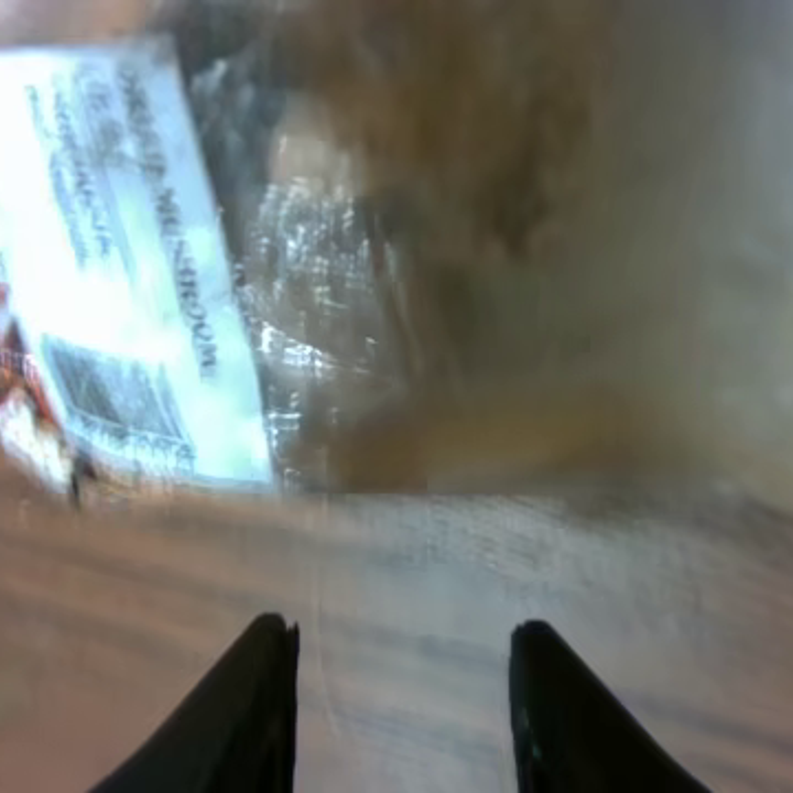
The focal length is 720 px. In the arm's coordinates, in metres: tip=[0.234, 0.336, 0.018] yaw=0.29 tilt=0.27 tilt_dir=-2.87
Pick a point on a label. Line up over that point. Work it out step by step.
Label: pixel (67, 120)
Spot straight below the gripper: (460, 548)
Gap right in the image: about -0.032 m
Gap up in the image: about 0.067 m
Image right, in the arm's axes = (cos(yaw), sin(yaw)) = (cos(0.29), sin(0.29)) = (0.958, 0.286)
Image up, in the arm's axes = (-sin(yaw), cos(yaw)) = (-0.286, 0.958)
Move = gap right * image right + gap up * image up = -0.032 * (0.958, 0.286) + 0.067 * (-0.286, 0.958) = (-0.050, 0.055) m
Target = tip + move = (0.234, 0.336) + (-0.050, 0.055) = (0.184, 0.391) m
Length of the move = sqrt((-0.050)^2 + 0.055^2) = 0.074 m
Lined up to begin with (within 0.02 m)? 0.074 >= 0.02, so no
